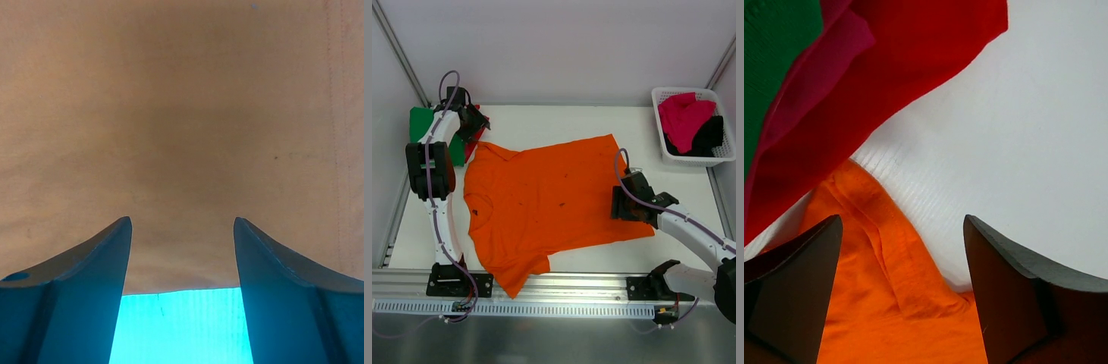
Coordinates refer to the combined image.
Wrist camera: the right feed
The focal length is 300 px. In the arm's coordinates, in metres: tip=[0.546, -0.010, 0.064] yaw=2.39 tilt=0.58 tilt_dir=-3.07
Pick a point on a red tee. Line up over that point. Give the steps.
Red tee: at (888, 68)
Where the gripper would land: (875, 187)
Error right in the picture ≈ 0.005 m
Error up in the picture ≈ 0.069 m
Picture right, in the arm's axes = (cos(yaw), sin(yaw)) = (cos(2.39), sin(2.39)) = (-0.731, 0.683)
Picture up, in the arm's axes = (-sin(yaw), cos(yaw)) = (-0.683, -0.731)
Move = error right * picture right + error up * picture up = 0.005 * (-0.731, 0.683) + 0.069 * (-0.683, -0.731) = (-0.051, -0.047) m
New position = tip + move = (0.546, -0.010) + (-0.051, -0.047) = (0.495, -0.057) m
Length of the move = sqrt((-0.051)^2 + (-0.047)^2) = 0.069 m
Lined up before the move (within 0.02 m)? 0.069 >= 0.02, so no
